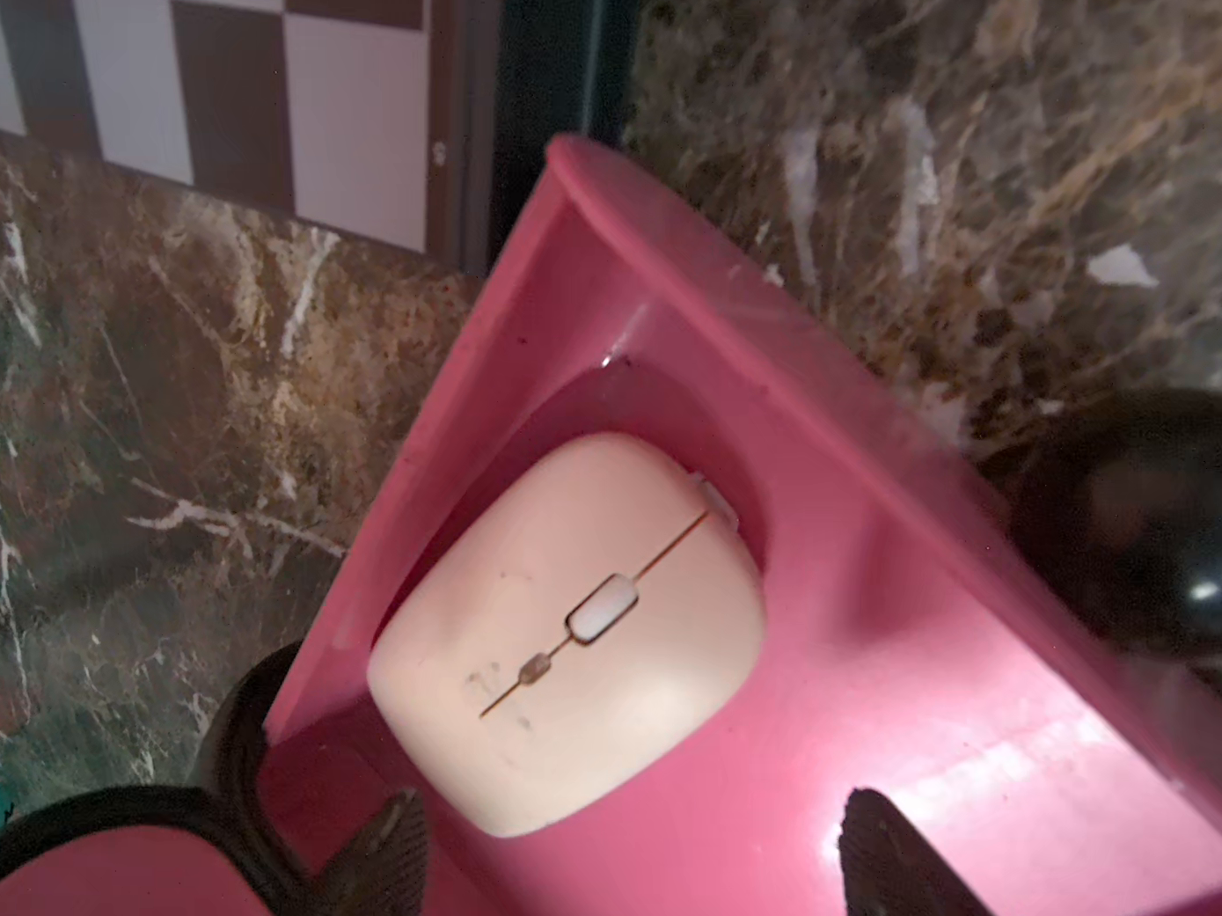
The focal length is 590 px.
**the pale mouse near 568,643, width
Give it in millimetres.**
I'd estimate 55 mm.

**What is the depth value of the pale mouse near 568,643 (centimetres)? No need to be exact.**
11 cm or so.

